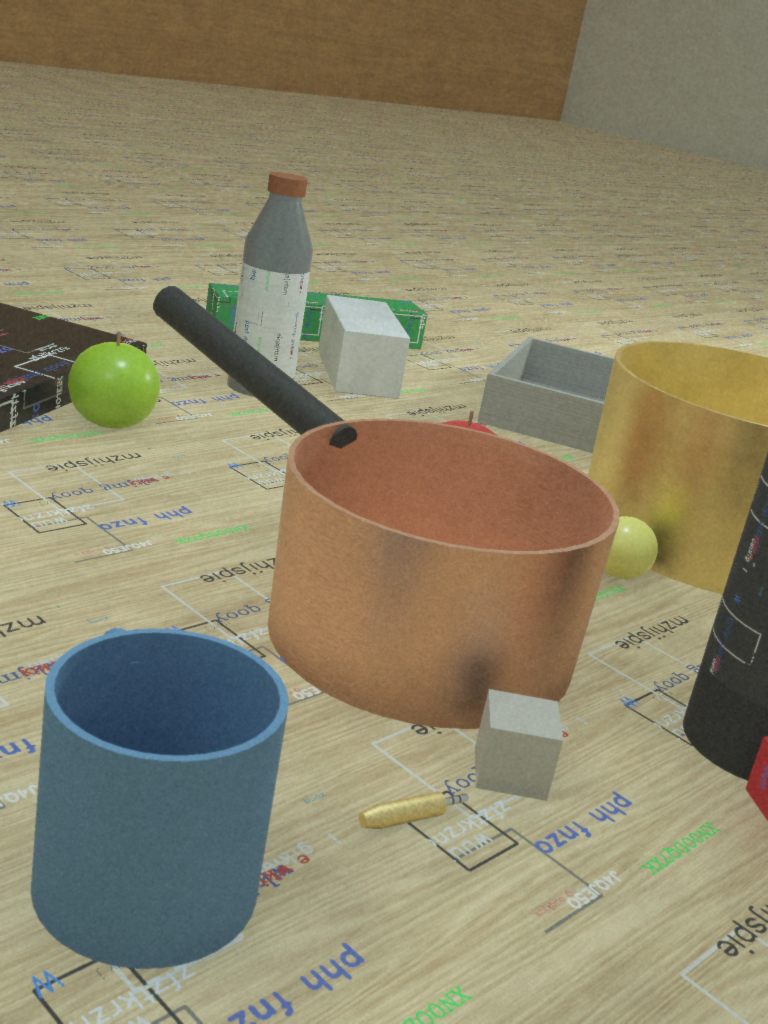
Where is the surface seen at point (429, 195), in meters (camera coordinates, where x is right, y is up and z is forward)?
(0.084, 0.588, 2.212)

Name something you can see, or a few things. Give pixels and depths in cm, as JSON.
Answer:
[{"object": "pot", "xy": [410, 592], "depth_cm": 53.8}, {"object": "mug", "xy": [148, 818], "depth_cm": 37.5}]

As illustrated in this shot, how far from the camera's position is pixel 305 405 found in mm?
663

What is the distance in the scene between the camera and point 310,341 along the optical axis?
115.0 cm

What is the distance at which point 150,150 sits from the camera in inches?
83.78

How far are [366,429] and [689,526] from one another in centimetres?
23.1

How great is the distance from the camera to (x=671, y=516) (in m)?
0.763

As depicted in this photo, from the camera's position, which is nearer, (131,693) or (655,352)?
(131,693)

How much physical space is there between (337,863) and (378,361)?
608mm

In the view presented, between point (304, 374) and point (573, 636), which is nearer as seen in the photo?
point (573, 636)

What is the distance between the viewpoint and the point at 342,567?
54.9 cm

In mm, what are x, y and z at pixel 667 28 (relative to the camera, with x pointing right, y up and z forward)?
(1056, 1801, 4437)

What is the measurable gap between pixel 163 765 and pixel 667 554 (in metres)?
0.479

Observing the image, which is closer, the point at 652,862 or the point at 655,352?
the point at 652,862

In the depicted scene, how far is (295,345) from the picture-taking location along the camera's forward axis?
967 millimetres

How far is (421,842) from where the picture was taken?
0.485 metres

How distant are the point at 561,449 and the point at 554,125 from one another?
386.6 centimetres

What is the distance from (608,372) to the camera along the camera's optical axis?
111.8cm
